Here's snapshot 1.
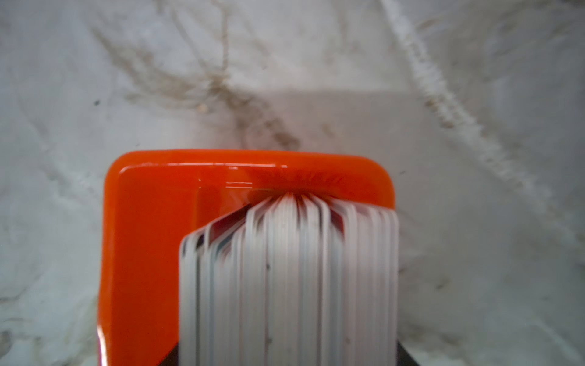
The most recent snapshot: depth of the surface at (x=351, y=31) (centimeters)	10.1
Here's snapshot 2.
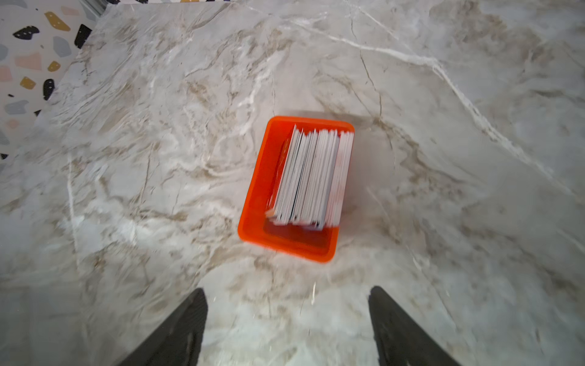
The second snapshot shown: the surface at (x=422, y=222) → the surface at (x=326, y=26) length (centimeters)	28.9
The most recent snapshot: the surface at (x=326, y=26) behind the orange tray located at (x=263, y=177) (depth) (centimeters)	8.4
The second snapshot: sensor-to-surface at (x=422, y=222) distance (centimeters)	20.3
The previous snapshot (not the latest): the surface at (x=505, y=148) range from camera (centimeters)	9.2
